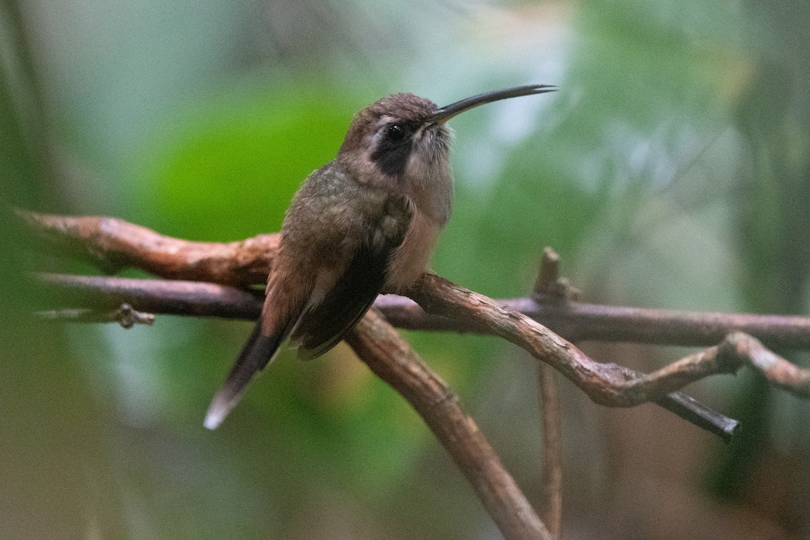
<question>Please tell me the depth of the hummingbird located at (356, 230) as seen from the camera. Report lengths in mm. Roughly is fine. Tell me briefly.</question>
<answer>It's about 188 mm away.</answer>
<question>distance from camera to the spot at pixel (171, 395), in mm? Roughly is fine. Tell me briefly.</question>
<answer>The spot at pixel (171, 395) sits about 262 mm away.</answer>
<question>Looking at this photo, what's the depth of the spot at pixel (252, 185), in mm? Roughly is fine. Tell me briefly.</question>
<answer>It's 246 mm away.</answer>
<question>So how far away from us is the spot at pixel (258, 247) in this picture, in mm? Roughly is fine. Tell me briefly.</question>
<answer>It's roughly 217 mm from the lens.</answer>
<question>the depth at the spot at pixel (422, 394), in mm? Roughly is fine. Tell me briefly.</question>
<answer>Its depth is about 200 mm.</answer>
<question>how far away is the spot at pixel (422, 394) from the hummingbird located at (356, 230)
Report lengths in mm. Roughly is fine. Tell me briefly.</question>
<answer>Roughly 36 mm in a straight line.</answer>
